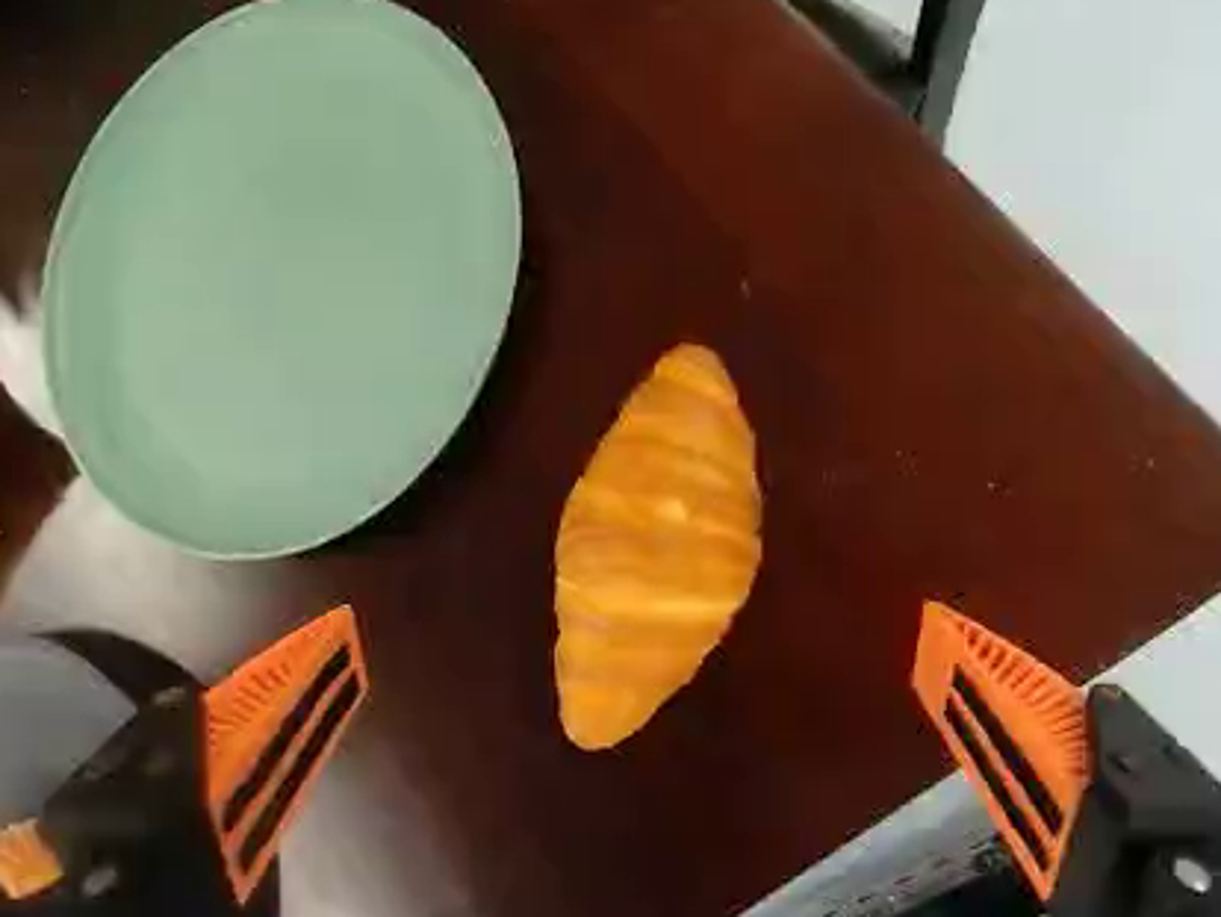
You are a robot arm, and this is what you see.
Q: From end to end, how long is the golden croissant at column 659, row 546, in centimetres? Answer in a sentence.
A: Based on the photo, the length of the golden croissant at column 659, row 546 is estimated at 12.1 centimeters.
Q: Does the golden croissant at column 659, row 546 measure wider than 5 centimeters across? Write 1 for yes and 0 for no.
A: 1
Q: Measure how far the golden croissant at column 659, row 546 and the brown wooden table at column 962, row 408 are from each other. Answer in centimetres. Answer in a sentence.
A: Going straight from the golden croissant at column 659, row 546 to the brown wooden table at column 962, row 408 covers 11.6 centimeters.
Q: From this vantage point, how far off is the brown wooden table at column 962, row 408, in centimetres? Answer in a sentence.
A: The estimated depth of the brown wooden table at column 962, row 408 from the camera is 24.2 centimeters.
